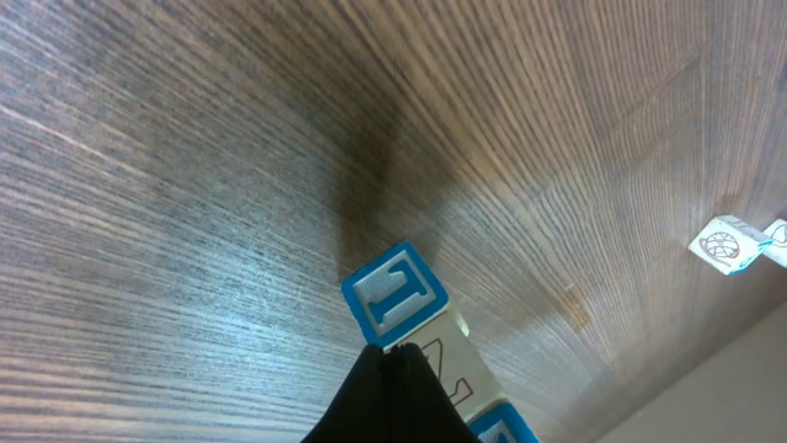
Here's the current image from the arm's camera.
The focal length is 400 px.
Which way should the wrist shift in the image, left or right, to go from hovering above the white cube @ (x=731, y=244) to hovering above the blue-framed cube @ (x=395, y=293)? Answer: left
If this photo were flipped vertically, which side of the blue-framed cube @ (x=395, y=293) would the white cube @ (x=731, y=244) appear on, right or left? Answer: right
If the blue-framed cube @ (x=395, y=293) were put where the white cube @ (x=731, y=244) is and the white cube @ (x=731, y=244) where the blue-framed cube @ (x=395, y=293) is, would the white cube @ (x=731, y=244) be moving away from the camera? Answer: no
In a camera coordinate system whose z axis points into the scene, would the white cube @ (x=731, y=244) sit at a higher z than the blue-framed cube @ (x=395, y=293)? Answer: yes
